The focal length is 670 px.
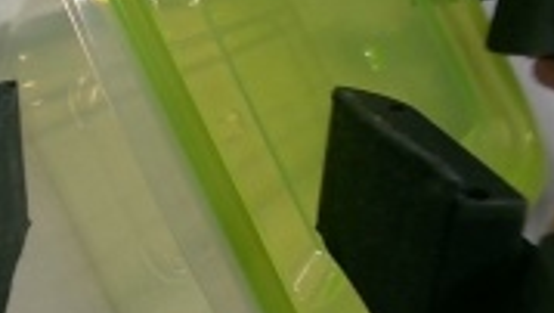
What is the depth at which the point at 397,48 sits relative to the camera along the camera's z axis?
19.2 cm

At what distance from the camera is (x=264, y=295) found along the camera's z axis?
3.95 inches

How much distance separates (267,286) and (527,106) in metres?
0.141

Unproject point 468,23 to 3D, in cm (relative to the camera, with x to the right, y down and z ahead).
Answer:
(5.4, -3.9, 21.1)

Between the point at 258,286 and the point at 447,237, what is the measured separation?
1.16 inches

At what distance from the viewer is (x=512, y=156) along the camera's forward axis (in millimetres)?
208

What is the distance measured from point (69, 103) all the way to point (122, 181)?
0.85 inches

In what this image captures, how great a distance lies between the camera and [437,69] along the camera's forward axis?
20.1 cm

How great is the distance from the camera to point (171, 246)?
15.6 cm

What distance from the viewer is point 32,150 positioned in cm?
13.5

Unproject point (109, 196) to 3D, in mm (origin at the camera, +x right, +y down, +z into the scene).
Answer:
(-37, 9, 147)

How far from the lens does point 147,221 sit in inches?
6.00

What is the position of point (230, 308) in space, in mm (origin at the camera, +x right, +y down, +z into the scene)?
(-7, 23, 104)

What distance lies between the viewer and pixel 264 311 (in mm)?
100

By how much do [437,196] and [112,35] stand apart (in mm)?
49

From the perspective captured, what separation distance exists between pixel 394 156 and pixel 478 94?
123 millimetres

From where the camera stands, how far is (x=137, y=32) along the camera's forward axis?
0.096 m
